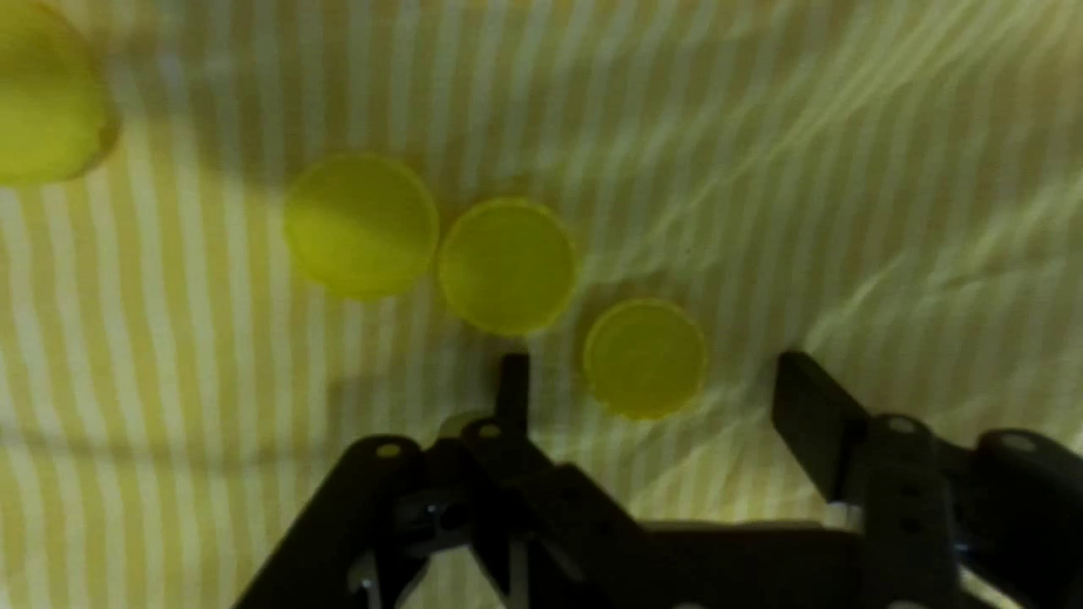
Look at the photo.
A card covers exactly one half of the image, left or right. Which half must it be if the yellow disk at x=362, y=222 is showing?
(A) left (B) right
B
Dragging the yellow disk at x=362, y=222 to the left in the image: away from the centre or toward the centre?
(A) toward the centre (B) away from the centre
B
